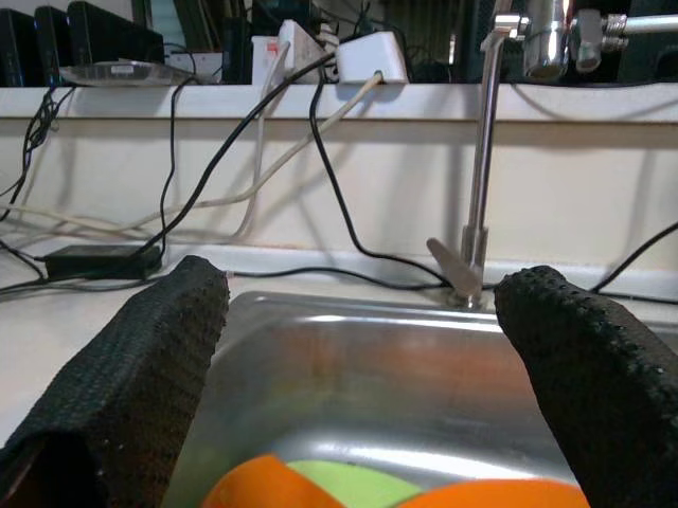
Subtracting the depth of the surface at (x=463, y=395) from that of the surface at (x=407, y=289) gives seven centimetres.
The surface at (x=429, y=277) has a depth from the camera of fifty centimetres.
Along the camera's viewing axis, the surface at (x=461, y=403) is forty-three centimetres out.
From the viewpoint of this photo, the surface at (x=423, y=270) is fifty centimetres away.
